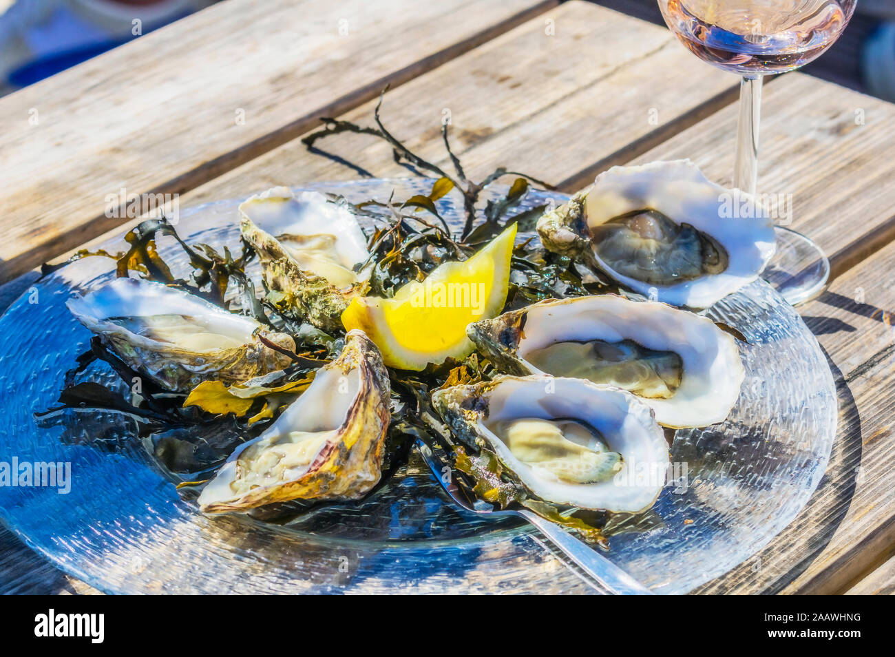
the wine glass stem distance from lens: 67.1 centimeters
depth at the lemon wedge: 55.7 centimeters
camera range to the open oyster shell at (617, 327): 59.1 centimeters
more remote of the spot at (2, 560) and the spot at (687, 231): the spot at (687, 231)
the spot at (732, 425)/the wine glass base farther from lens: the wine glass base
